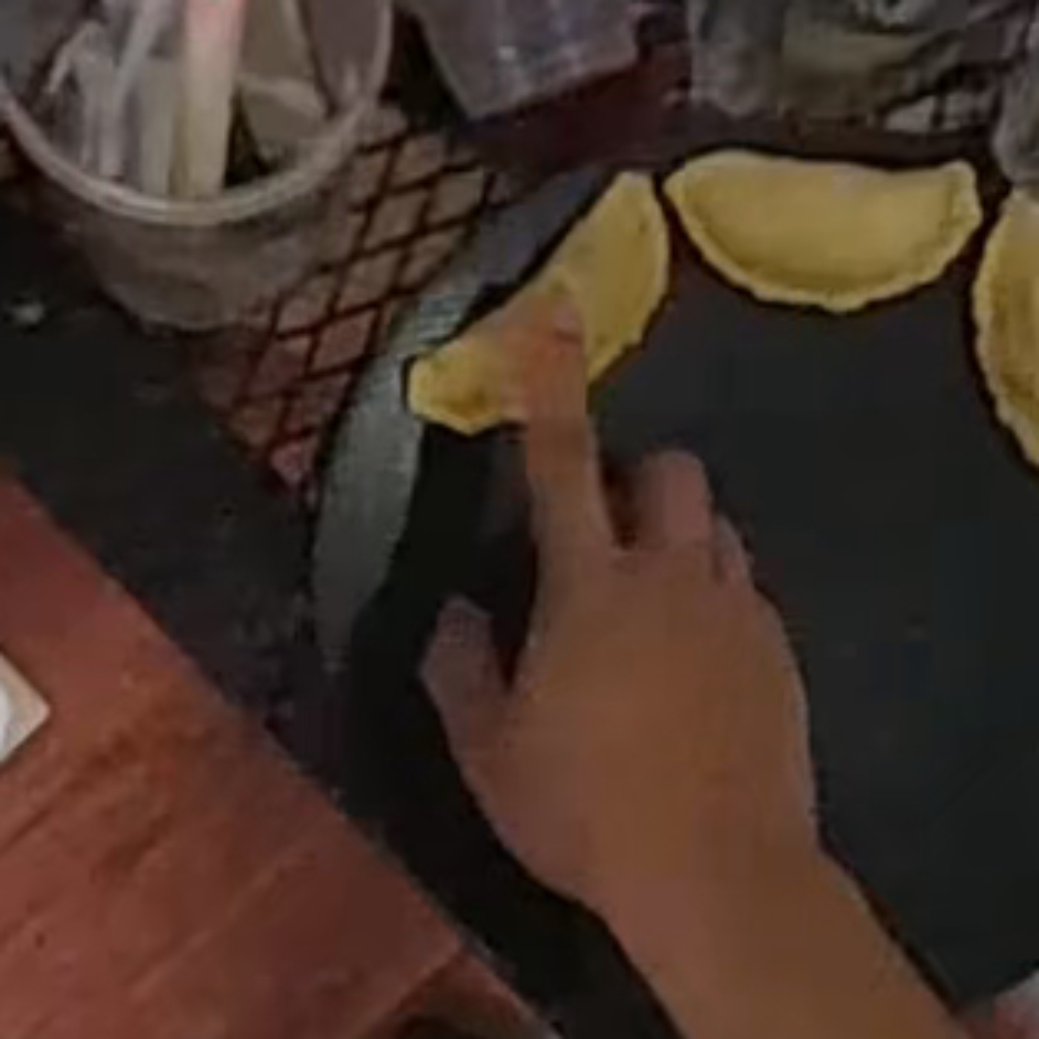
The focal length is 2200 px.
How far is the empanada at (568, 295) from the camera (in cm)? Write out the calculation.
Edge pixels: (416, 418), (659, 194)
Actual size ≈ 9.5 cm
Apparent size = sqrt((659 - 416)^2 + (418 - 194)^2) = 330 px
Distance from the camera = focal length * actual size / apparent size = 2200 * 9.5 / 330 = 63.3 cm
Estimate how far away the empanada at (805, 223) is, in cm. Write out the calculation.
Edge pixels: (664, 197), (982, 213)
Actual size ≈ 9.3 cm
Apparent size = sqrt((982 - 664)^2 + (213 - 197)^2) = 318 px
Distance from the camera = focal length * actual size / apparent size = 2200 * 9.3 / 318 = 64.3 cm
